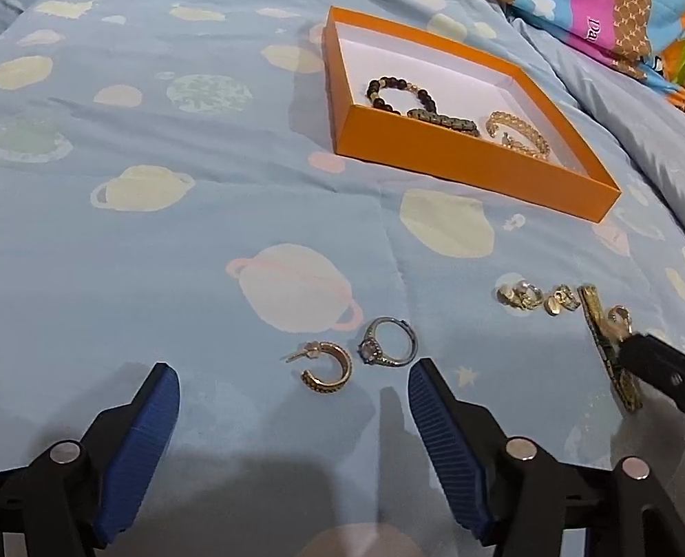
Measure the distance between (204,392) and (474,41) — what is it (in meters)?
0.49

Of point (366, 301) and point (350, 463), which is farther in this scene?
point (366, 301)

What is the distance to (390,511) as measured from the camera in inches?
4.56

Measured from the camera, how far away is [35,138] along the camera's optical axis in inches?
6.57

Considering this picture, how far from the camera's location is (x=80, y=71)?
0.21 m

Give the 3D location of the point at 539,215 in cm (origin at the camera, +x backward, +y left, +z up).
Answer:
(-24.4, -12.4, 3.8)

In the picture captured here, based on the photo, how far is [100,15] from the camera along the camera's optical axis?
0.28m

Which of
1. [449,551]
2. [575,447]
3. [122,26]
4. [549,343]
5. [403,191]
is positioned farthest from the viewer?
[122,26]

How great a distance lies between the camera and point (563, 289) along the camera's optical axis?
8.06 inches

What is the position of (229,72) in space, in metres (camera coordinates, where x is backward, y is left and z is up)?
(-0.251, 0.072, 0.137)

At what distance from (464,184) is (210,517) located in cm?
21.1

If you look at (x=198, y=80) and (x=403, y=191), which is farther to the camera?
(x=198, y=80)

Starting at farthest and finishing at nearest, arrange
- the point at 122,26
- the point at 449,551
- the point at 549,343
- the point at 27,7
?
the point at 27,7 > the point at 122,26 > the point at 549,343 > the point at 449,551

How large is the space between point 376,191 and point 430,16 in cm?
35.0

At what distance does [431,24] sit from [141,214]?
0.43 meters

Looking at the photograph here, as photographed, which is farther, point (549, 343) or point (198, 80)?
point (198, 80)

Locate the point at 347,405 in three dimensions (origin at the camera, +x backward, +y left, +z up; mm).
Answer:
(-135, -2, -41)

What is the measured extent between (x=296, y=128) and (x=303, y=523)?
0.645 ft

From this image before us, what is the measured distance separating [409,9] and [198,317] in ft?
1.49

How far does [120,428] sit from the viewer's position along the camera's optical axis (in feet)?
0.26

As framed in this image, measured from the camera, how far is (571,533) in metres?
0.12

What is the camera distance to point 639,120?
443 millimetres

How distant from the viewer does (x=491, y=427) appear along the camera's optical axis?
0.09m
